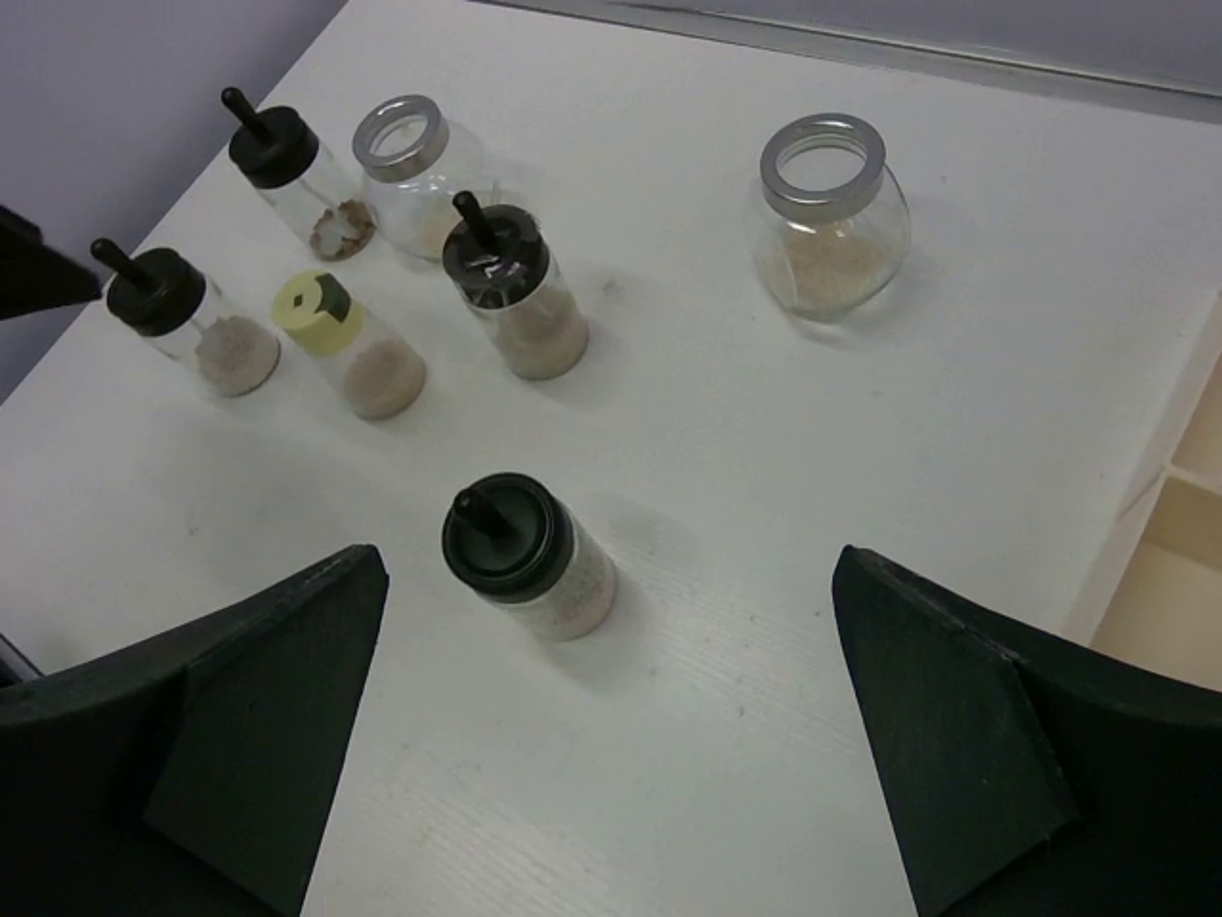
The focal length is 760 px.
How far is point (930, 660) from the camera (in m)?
0.102
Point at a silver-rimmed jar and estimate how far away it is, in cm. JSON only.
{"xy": [829, 211], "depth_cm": 40.7}
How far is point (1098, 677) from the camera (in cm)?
8.0
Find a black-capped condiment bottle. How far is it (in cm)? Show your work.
Position in the image: (516, 545)
Edge pixels: (487, 600), (570, 516)
Size in pixels = √((570 − 487)² + (600 − 516)²) = 118 px
Physical size ≈ 5.7 cm
Depth = focal length × physical size ÷ size in pixels = 760 × 5.7 ÷ 118 = 36.7 cm
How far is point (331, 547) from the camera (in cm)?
51.2
